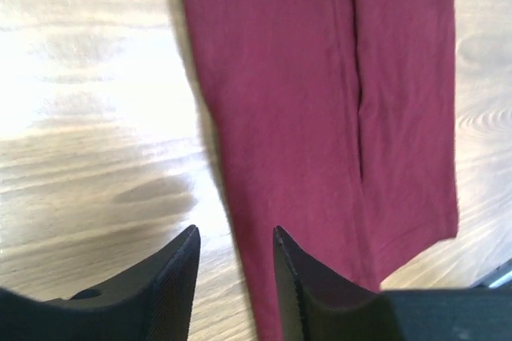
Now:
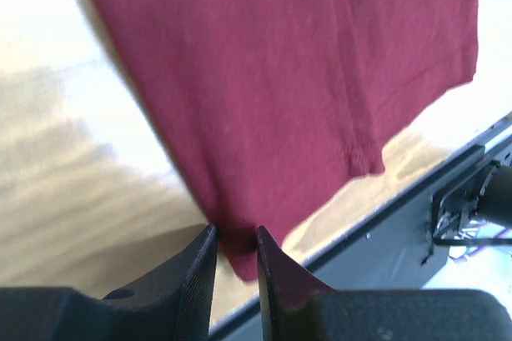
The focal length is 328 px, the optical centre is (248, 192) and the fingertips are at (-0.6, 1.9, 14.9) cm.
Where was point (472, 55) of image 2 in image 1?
[454, 219]
